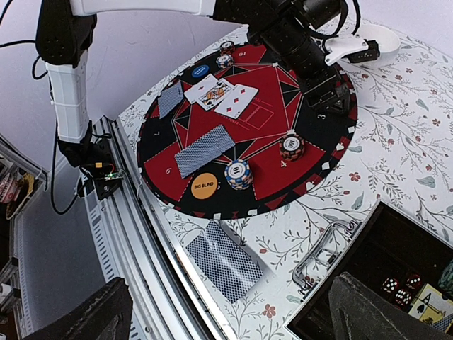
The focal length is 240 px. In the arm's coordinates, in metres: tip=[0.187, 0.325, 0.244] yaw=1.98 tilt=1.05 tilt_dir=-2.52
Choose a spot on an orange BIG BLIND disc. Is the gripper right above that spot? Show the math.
Orange BIG BLIND disc: pixel (204, 186)
Going straight down, the gripper lands at: (292, 298)
Error right in the image ≈ -0.126 m
Error up in the image ≈ 0.189 m
Image right, in the arm's axes = (cos(yaw), sin(yaw)) = (cos(1.98), sin(1.98)) = (-0.398, 0.917)
Image up, in the arm's axes = (-sin(yaw), cos(yaw)) = (-0.917, -0.398)
Move = error right · image right + error up · image up = -0.126 · (-0.398, 0.917) + 0.189 · (-0.917, -0.398) = (-0.123, -0.191) m
Target = tip + move = (0.187, 0.325) + (-0.123, -0.191) = (0.064, 0.134) m
Distance to move = √((-0.123)² + (-0.191)²) = 0.227 m
Lined up (within 0.02 m)? 0.227 ≥ 0.02, so no
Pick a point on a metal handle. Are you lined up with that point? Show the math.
Metal handle: pixel (316, 247)
Going straight down, the gripper lands at: (292, 298)
Error right in the image ≈ 0.038 m
Error up in the image ≈ 0.063 m
Image right, in the arm's axes = (cos(yaw), sin(yaw)) = (cos(1.98), sin(1.98)) = (-0.398, 0.917)
Image up, in the arm's axes = (-sin(yaw), cos(yaw)) = (-0.917, -0.398)
Move = error right · image right + error up · image up = 0.038 · (-0.398, 0.917) + 0.063 · (-0.917, -0.398) = (-0.073, 0.010) m
Target = tip + move = (0.187, 0.325) + (-0.073, 0.010) = (0.114, 0.335) m
Distance to move = √((-0.073)² + 0.010²) = 0.074 m
Lined up (within 0.02 m)? 0.074 ≥ 0.02, so no
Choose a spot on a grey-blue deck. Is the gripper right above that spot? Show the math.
Grey-blue deck: pixel (226, 262)
Going straight down, the gripper lands at: (292, 298)
Error right in the image ≈ -0.084 m
Error up in the image ≈ 0.057 m
Image right, in the arm's axes = (cos(yaw), sin(yaw)) = (cos(1.98), sin(1.98)) = (-0.398, 0.917)
Image up, in the arm's axes = (-sin(yaw), cos(yaw)) = (-0.917, -0.398)
Move = error right · image right + error up · image up = -0.084 · (-0.398, 0.917) + 0.057 · (-0.917, -0.398) = (-0.019, -0.100) m
Target = tip + move = (0.187, 0.325) + (-0.019, -0.100) = (0.168, 0.225) m
Distance to move = √((-0.019)² + (-0.100)²) = 0.102 m
Lined up (within 0.02 m)? 0.102 ≥ 0.02, so no
